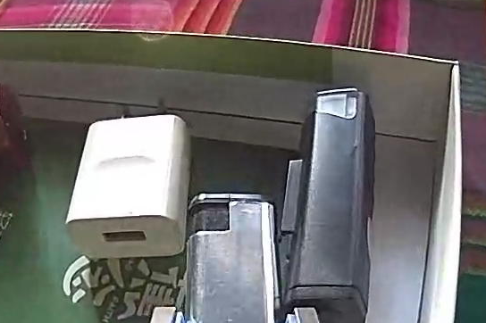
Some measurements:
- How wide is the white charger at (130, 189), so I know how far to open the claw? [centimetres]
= 3.4
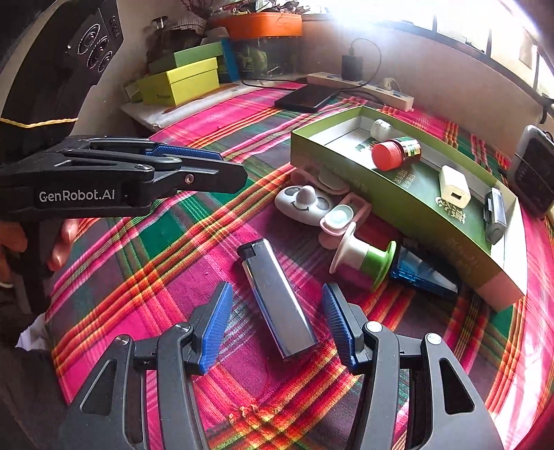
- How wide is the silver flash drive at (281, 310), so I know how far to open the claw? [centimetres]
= 2.0
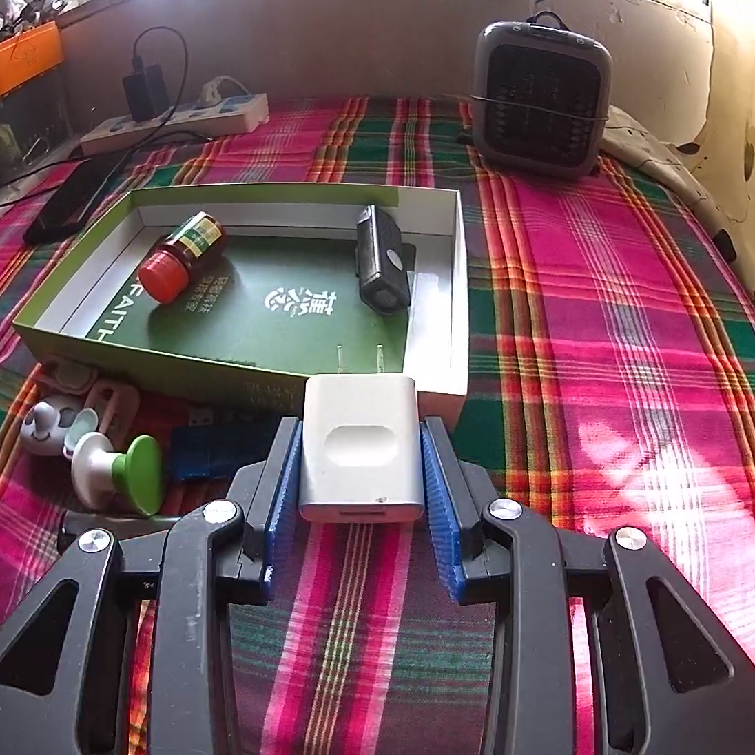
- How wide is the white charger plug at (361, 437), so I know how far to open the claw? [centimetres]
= 3.1
